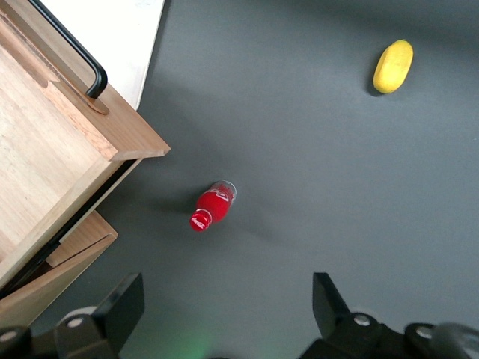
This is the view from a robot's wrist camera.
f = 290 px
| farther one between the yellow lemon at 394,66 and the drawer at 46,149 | the yellow lemon |
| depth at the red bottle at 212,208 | 44.2 centimetres |
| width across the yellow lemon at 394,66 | 5.4 centimetres |
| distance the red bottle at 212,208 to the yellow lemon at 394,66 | 37.5 centimetres |
